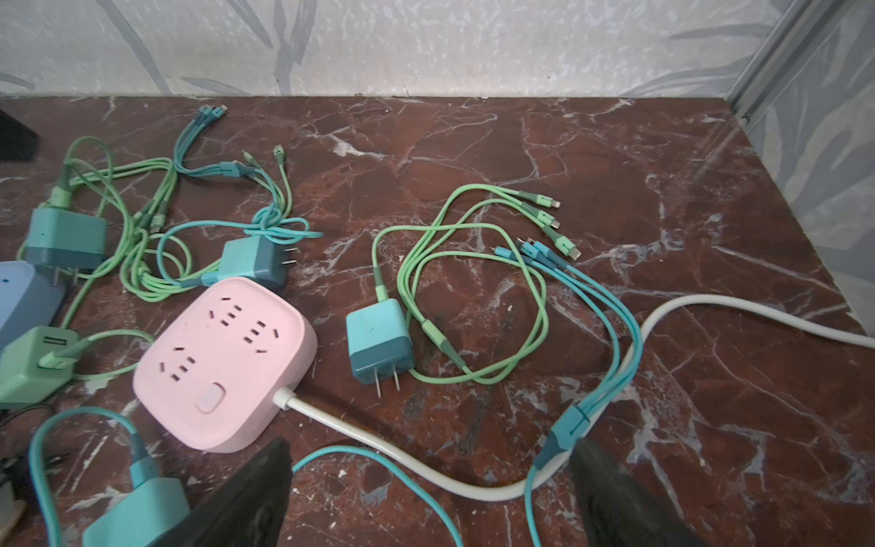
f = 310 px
How big is the sideways gap from the hand to the plug at (378,337), and which way?
A. 1.2 in to the left B. 1.2 in to the right
A

Estimate how much forward motion is left before the fingertips draw level with the plug at (378,337).
A. 2.2 in B. 4.3 in
B

